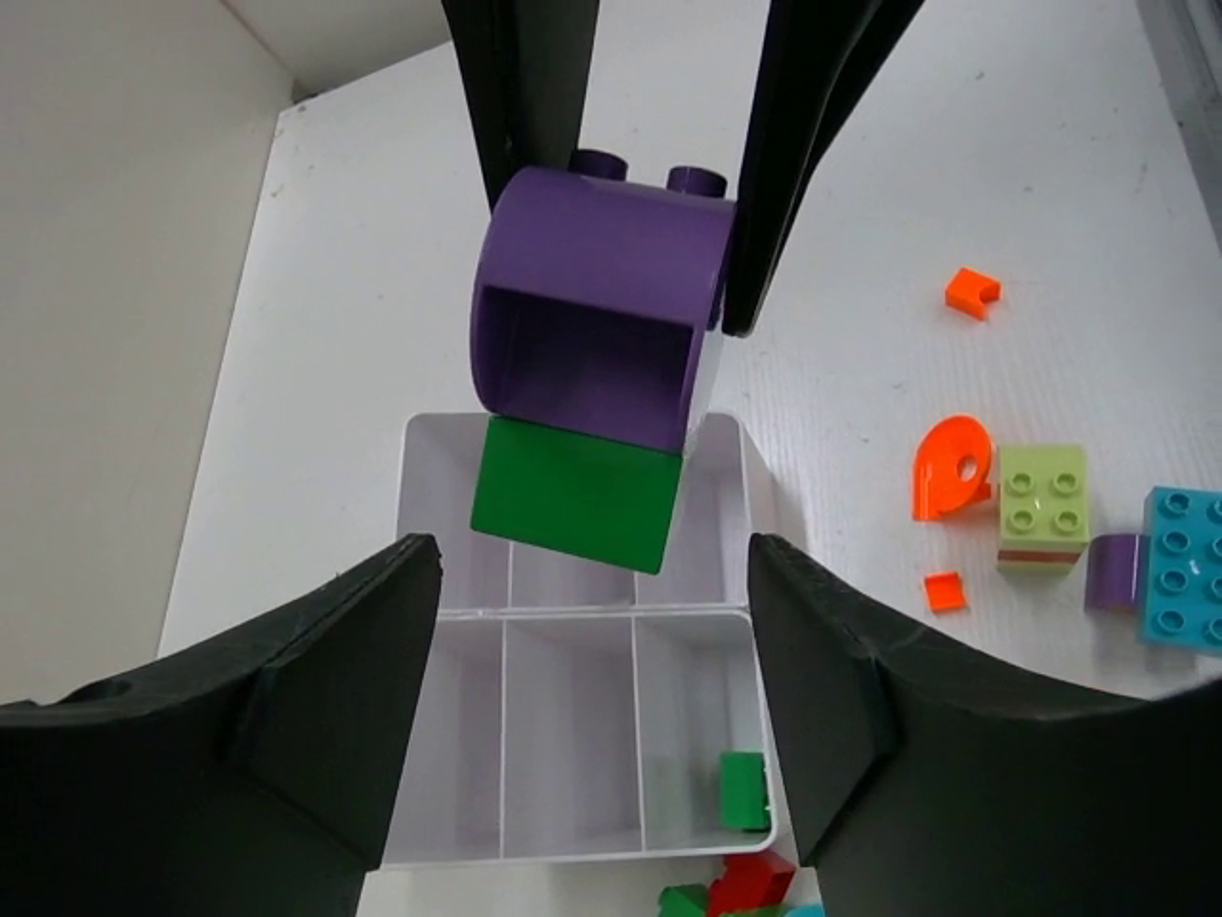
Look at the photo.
Suppose a toy car drives from the green brick seen at (1045, 507) straight to the photo's right side. Does it have to cross the middle of the photo?
no

Suppose the green lego seen at (566, 491) is moved to where the green brick seen at (1045, 507) now sits. Which way does it go in the image, left or right?
right

